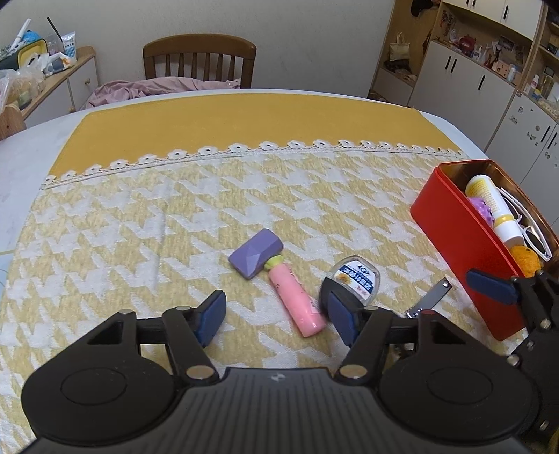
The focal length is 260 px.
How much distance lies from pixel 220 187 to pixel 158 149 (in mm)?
103

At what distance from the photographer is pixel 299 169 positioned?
10.85 inches

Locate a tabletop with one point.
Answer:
[21, 167]

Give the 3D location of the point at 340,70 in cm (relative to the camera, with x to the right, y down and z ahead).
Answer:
(30.5, -77.7, 105.3)

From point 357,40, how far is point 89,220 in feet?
4.190

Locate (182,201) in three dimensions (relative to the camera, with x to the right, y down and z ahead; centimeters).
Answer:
(-8.5, -2.8, 22.4)

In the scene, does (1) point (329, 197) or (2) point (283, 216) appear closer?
(2) point (283, 216)

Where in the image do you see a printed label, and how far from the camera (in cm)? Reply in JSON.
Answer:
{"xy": [355, 279], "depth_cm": 17.8}

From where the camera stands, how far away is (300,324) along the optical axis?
0.517 ft

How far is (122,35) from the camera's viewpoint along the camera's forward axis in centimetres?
64.0

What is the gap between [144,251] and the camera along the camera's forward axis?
0.613 ft

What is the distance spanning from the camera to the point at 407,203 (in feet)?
0.882

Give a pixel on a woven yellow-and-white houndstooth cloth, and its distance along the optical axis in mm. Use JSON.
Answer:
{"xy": [139, 223], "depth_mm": 203}

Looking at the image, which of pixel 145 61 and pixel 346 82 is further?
pixel 346 82

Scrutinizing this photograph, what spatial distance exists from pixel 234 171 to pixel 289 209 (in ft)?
0.238

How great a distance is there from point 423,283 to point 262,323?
0.144m

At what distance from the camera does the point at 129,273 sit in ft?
0.567

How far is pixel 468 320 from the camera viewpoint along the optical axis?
182 millimetres

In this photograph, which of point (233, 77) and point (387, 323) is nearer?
point (387, 323)

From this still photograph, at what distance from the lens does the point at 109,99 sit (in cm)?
58.4
